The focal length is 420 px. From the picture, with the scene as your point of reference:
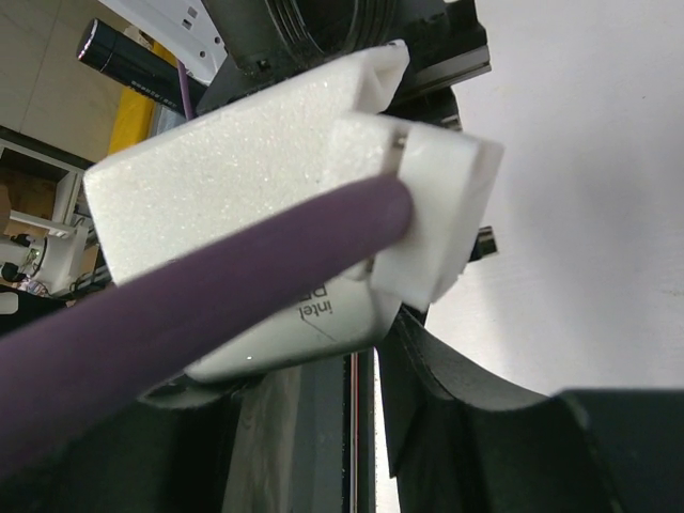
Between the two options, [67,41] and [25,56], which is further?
[67,41]

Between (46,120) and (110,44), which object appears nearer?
(110,44)

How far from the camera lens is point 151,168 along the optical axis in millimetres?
68

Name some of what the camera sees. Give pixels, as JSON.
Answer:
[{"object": "purple cable", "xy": [192, 310]}]

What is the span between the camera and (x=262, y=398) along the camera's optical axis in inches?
3.31

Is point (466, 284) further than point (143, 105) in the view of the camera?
No

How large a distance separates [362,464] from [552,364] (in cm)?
18.1

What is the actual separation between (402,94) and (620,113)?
266mm

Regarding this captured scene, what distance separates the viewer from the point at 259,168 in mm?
64

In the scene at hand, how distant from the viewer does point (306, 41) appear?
0.117 m

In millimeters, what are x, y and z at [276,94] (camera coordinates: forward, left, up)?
(64, 10, 25)

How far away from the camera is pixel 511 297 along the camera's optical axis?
311 mm

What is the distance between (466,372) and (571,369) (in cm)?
23.4

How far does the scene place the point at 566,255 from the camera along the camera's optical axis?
0.963ft

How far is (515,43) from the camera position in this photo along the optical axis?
367 millimetres

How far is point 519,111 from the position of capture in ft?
1.138

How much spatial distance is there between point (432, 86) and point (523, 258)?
235mm

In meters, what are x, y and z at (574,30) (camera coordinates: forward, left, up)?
(0.334, -0.188, 0.186)
